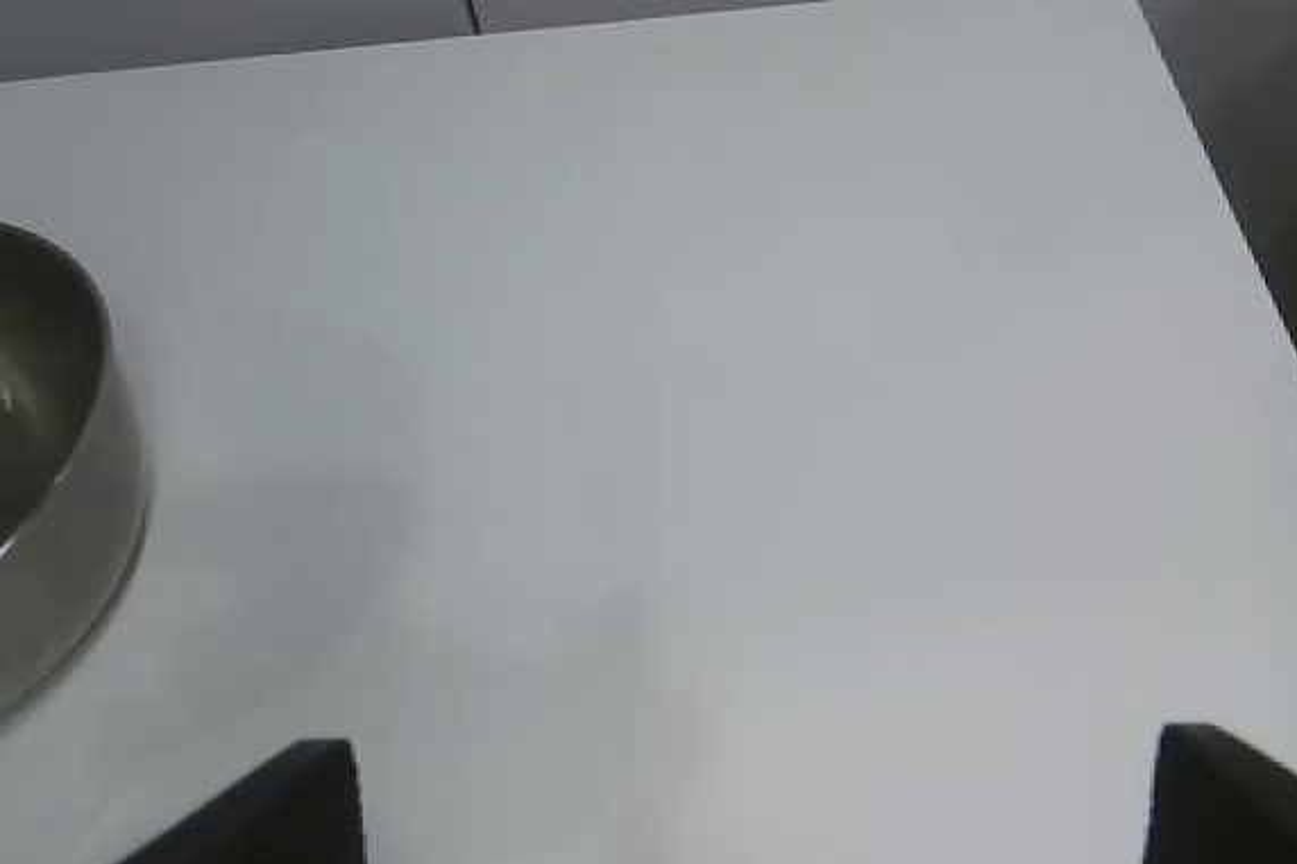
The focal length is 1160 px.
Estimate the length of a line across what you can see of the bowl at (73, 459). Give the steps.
Physical size ≈ 13.4 cm
Edge pixels: (73, 261), (73, 651)
Size in the image = 651 − 261 = 390 px
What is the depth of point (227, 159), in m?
0.54
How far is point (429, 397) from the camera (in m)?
0.44
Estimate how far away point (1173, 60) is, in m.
0.65
